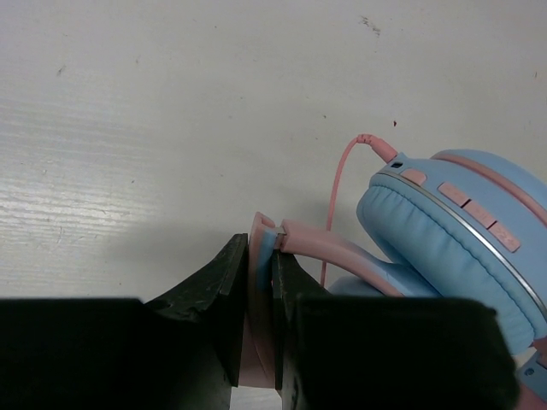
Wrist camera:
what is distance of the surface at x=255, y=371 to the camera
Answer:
0.128 metres
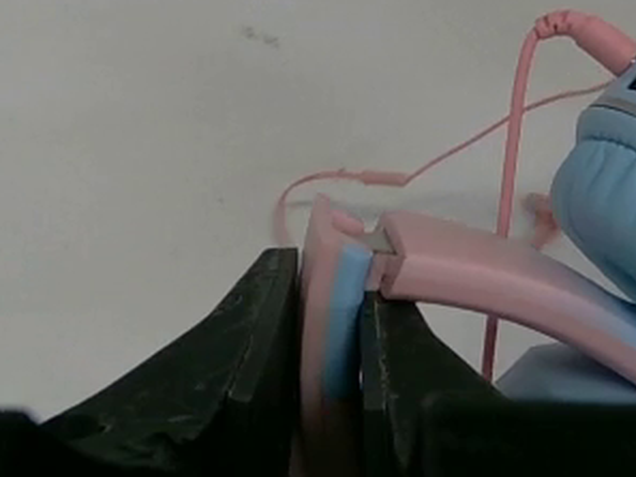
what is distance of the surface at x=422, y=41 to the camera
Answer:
0.575 metres
